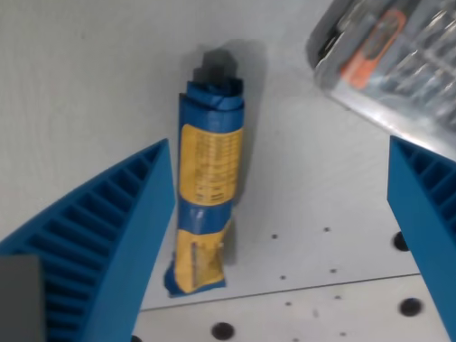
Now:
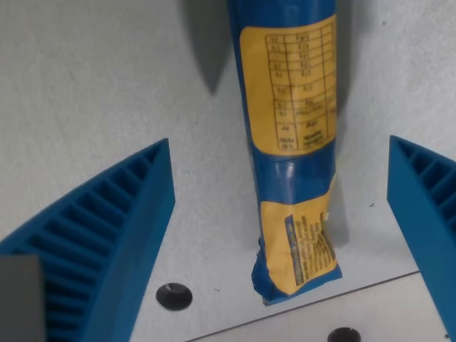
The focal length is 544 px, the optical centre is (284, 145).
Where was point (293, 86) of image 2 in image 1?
[209, 165]
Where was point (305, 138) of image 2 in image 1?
[212, 196]
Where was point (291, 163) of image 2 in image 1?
[201, 210]
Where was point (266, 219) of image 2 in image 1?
[180, 241]
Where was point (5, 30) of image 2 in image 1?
[31, 90]
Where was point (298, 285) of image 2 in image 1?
[193, 287]
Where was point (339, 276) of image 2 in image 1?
[224, 286]
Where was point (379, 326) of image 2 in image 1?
[249, 325]
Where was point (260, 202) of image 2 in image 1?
[177, 229]
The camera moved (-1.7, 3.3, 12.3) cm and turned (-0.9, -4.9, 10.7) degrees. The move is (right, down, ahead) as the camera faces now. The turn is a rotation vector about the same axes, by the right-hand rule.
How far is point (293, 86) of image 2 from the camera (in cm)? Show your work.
In image 1: (209, 165)
Lens distortion: small
Corrected for the turn = (209, 165) rotated by (0.9, 4.9, -10.7) degrees = (260, 166)
Parallax in y = 166 - 86 = 80 px
Pixels from centre = 166 - 145 = 21 px
Depth = (focal length * move down - pixels from centre * move ahead) / parallax = (544 * 3.3 - 21 * 12.3) / 80 = (1795.2 - 258.3) / 80 = 1536.9 / 80 = 19.2 cm
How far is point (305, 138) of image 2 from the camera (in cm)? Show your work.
In image 1: (212, 196)
Lens distortion: small
Corrected for the turn = (212, 196) rotated by (0.9, 4.9, -10.7) degrees = (269, 195)
Parallax in y = 195 - 138 = 57 px
Pixels from centre = 195 - 145 = 50 px
Depth = (focal length * move down - pixels from centre * move ahead) / parallax = (544 * 3.3 - 50 * 12.3) / 57 = (1795.2 - 615) / 57 = 1180.2 / 57 = 20.7 cm
